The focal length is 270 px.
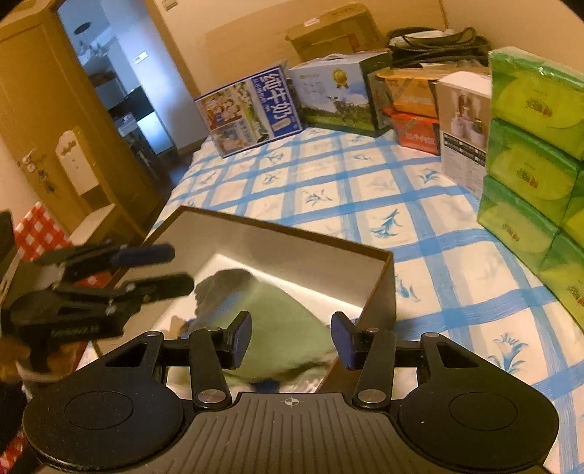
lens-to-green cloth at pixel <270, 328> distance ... 27.9 centimetres
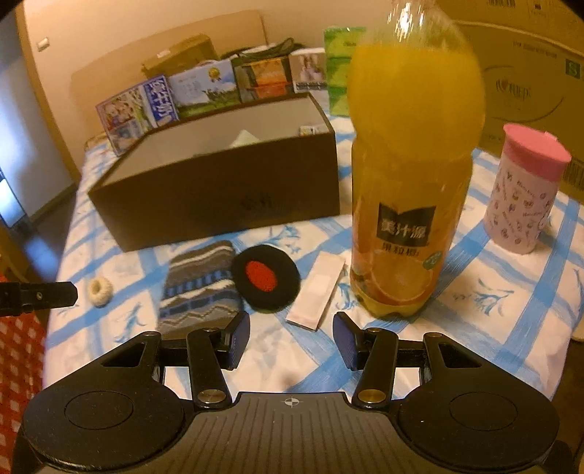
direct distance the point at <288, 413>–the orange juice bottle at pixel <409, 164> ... 13.4 centimetres
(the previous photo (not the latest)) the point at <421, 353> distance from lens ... 8.6 centimetres
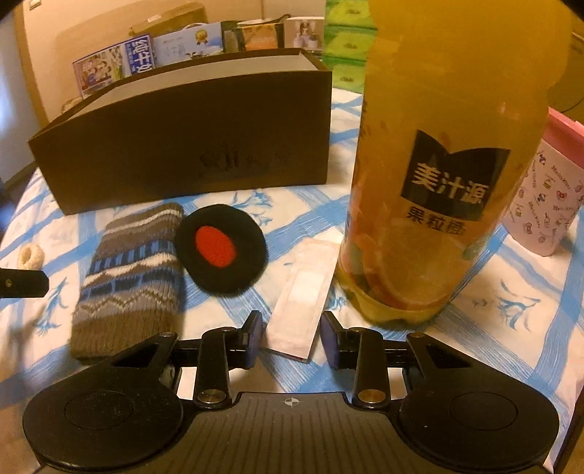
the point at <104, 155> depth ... 21.6 centimetres
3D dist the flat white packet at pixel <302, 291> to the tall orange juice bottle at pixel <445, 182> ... 10.7 centimetres
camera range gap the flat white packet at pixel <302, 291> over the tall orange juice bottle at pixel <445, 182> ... 8.1 centimetres
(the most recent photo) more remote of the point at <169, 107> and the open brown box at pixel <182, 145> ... the open brown box at pixel <182, 145>
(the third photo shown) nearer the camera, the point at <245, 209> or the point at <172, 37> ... the point at <245, 209>
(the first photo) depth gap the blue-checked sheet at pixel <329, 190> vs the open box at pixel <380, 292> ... 30.9 centimetres
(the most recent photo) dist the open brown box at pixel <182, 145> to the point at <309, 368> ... 21.3 centimetres
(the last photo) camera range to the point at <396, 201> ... 10.5 centimetres
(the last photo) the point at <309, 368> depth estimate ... 14.8 centimetres
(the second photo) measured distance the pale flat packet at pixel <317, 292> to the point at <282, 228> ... 11.8 centimetres
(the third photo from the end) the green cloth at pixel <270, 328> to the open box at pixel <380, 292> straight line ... 12.8 centimetres
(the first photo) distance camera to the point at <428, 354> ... 7.9 centimetres
